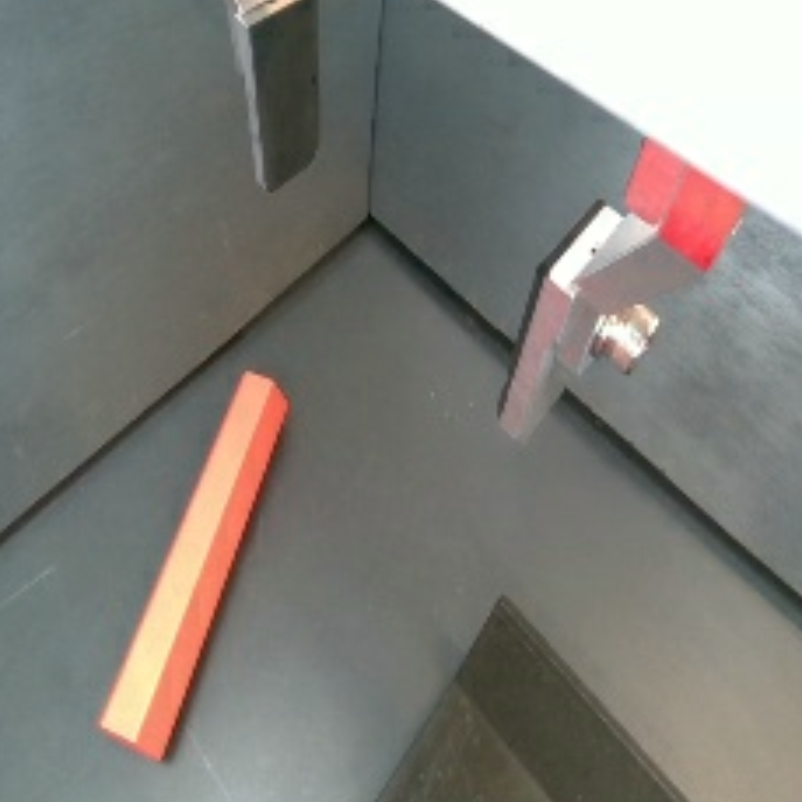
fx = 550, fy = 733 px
**Question:** The red board seen at (145, 702) — depth in centimetres? Number only.
**Answer:** 23.4

**Question:** Before I do anything, I need to know how wide the red board seen at (145, 702) is. In centimetres, please. Number only.
**Answer:** 2.8

